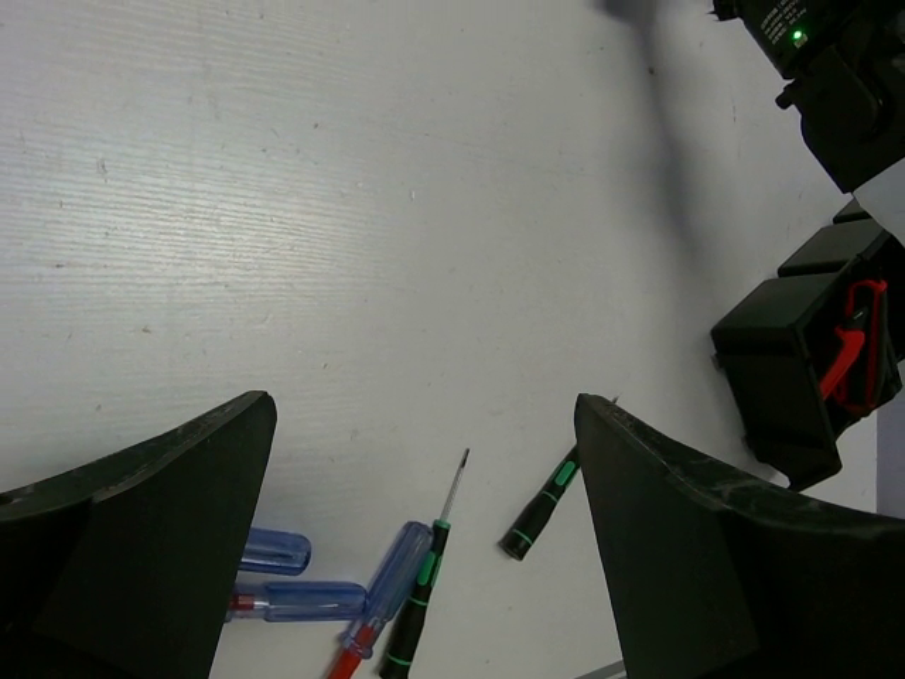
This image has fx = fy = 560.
Prompt: Identify whether the red knife at (x=850, y=337) is left or right of the gripper in the image.
Response: Looks like right.

Prompt: What is the distance between the camera and the red knife at (x=850, y=337)?
Response: It's 44.0 cm away.

